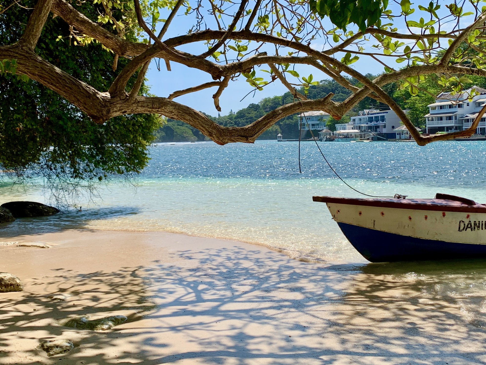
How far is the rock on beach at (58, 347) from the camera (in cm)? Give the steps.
Edge pixels: (41, 348), (74, 345)
True size ~ 25.7 cm
Size in the image = sqrt((74 - 41)**2 + (348 - 345)**2) = 33 px
Focal length ~ 510 px
Depth = focal length * true size / size in the image = 510 * 25.7 / 33 = 397.2 cm
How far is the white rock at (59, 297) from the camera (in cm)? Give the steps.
Edge pixels: (50, 297), (69, 297)
True size ~ 22.0 cm
Size in the image = 69 - 50 = 19 px
Depth = focal length * true size / size in the image = 510 * 22.0 / 19 = 590.5 cm
